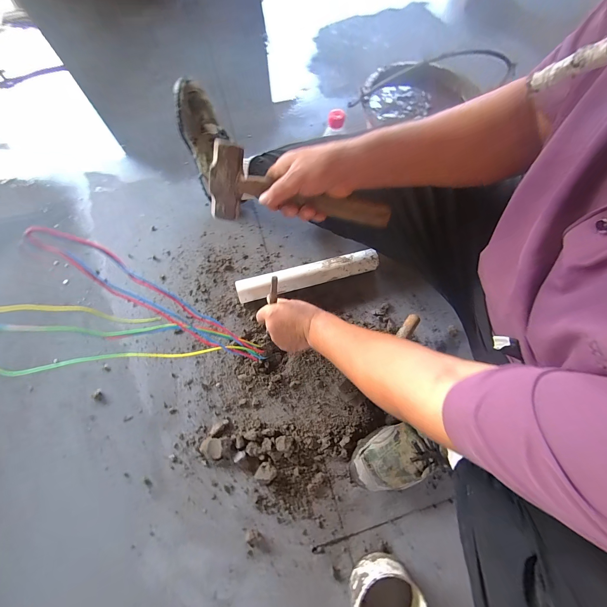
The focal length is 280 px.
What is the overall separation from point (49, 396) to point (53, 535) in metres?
0.250

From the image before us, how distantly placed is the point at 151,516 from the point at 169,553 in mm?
68

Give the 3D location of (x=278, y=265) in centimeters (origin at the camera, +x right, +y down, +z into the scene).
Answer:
(-6.0, -9.2, 67.9)

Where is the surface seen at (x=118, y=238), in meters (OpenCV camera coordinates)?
(-0.465, -0.162, 0.700)

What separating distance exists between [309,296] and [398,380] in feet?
1.270

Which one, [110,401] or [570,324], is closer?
[570,324]

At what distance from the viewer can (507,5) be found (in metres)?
1.024

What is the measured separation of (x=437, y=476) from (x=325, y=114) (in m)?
0.995

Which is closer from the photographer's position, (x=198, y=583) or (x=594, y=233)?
(x=594, y=233)

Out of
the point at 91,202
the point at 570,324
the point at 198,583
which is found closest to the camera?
the point at 570,324

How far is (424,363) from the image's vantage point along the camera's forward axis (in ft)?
0.955

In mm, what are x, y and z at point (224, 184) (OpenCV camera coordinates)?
(-110, -164, 387)

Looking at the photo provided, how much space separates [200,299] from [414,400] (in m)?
0.529

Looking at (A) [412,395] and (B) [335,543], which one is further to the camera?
(B) [335,543]

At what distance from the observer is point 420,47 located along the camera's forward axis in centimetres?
102.1

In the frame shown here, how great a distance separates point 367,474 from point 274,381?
0.241 m

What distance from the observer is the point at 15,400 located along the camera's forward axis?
0.569 metres

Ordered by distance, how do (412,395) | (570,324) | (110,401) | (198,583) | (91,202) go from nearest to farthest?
(570,324), (412,395), (198,583), (110,401), (91,202)

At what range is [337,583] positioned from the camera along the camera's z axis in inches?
19.02

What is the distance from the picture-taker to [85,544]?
0.498 meters

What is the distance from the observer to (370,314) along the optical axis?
0.640 m

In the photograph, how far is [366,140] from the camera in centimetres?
33.4

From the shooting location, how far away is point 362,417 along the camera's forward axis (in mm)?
557
